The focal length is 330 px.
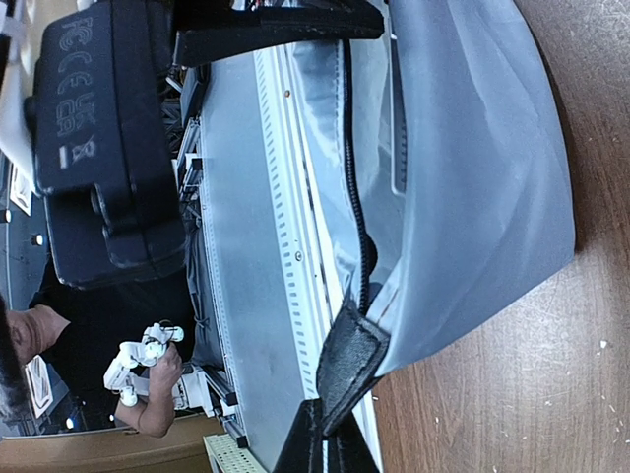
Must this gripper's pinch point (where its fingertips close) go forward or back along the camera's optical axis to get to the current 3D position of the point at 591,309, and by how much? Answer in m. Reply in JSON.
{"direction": "forward", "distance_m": 0.020}

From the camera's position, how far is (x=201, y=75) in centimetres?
63.9

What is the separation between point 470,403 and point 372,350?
0.502 ft

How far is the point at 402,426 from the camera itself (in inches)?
8.93

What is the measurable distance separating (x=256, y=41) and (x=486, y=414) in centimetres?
21.7

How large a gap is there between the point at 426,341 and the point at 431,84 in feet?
0.180

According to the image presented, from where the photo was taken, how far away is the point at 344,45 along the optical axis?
0.091 m

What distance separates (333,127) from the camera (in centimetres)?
9.3

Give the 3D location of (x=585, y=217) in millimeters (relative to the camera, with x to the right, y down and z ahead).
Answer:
(116, -7, 114)

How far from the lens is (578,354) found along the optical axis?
0.116 m

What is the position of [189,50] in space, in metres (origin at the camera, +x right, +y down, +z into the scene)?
(-0.041, -0.058, 0.089)

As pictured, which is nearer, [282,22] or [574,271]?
[282,22]

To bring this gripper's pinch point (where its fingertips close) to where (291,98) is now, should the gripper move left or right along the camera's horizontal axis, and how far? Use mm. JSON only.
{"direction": "left", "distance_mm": 31}

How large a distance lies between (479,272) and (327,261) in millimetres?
233

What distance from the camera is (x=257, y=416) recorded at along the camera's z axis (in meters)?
0.553

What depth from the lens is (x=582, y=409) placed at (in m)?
0.111

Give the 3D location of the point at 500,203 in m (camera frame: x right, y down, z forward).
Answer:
(0.044, -0.008, 0.074)

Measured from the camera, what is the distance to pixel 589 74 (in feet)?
0.330

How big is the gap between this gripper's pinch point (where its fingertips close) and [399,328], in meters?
0.049

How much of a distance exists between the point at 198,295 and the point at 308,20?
0.951 meters

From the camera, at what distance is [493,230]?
0.072 metres

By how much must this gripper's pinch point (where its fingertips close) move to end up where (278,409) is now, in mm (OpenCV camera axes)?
(-64, 206, 357)

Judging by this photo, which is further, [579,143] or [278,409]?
[278,409]

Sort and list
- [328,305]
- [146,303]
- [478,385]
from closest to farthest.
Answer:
[478,385], [328,305], [146,303]

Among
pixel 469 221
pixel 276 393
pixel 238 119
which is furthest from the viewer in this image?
pixel 238 119

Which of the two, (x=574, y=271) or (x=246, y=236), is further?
(x=246, y=236)

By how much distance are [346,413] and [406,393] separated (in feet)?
0.578
